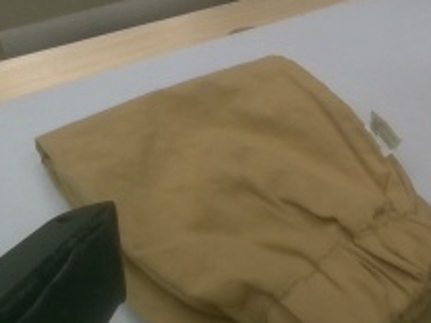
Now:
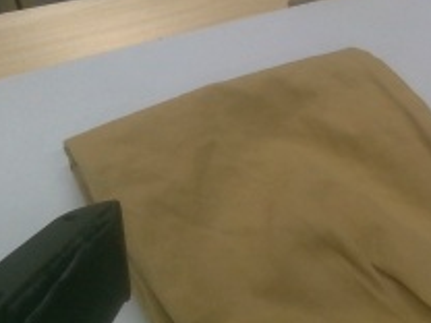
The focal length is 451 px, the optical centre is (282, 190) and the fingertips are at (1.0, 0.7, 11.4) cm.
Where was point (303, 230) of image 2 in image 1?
[224, 179]
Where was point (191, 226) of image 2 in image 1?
[137, 187]
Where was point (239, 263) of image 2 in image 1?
[175, 210]
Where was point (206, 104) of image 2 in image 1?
[149, 104]
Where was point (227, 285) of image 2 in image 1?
[165, 223]
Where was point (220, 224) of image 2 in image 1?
[161, 186]
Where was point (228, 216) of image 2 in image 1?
[168, 180]
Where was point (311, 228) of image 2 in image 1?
[230, 177]
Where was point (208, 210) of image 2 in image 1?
[151, 177]
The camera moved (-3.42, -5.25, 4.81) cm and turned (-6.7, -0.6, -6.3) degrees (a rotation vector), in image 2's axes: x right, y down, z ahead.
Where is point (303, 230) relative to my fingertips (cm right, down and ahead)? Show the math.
Match in image 1: (224, 179)
Lens distortion: small
Corrected for the turn = (224, 179) rotated by (6.7, 0.6, 6.3) degrees = (233, 120)
Disparity in y = 120 - 230 = -110 px
Pixels from centre = 120 - 190 = -70 px
Depth = (focal length * move down - pixels from centre * move ahead) / disparity = (451 * (-5.25) - (-70) * 4.81) / (-110) = (-2367.75 - (-336.7)) / (-110) = -2031.05 / (-110) = 18.5 cm
Right of the camera = (x - centre x) * depth / focal length = (303 - 282) * 18.5 / 451 = 0.9 cm
Down from the camera = (y - centre y) * depth / focal length = (230 - 190) * 18.5 / 451 = 1.6 cm
From the fingertips = (right, down, depth) - fingertips = (0.9, 1.6, 18.5) - (1.0, 0.7, 11.4) = (-0.1, 0.9, 7.1) cm
If I closed now, would that point be between the fingertips? no
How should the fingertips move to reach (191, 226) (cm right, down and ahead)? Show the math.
Match in image 1: (137, 187)
Lens distortion: small
Corrected for the turn = (137, 187) rotated by (6.7, 0.6, 6.3) degrees = (145, 118)
Disparity in y = 118 - 226 = -108 px
Pixels from centre = 118 - 190 = -72 px
Depth = (focal length * move down - pixels from centre * move ahead) / disparity = (451 * (-5.25) - (-72) * 4.81) / (-108) = (-2367.75 - (-346.32)) / (-108) = -2021.43 / (-108) = 18.7 cm
Right of the camera = (x - centre x) * depth / focal length = (191 - 282) * 18.7 / 451 = -3.8 cm
Down from the camera = (y - centre y) * depth / focal length = (226 - 190) * 18.7 / 451 = 1.5 cm
From the fingertips = (right, down, depth) - fingertips = (-3.8, 1.5, 18.7) - (1.0, 0.7, 11.4) = (-4.8, 0.8, 7.3) cm
If I closed now, would that point be between the fingertips? no
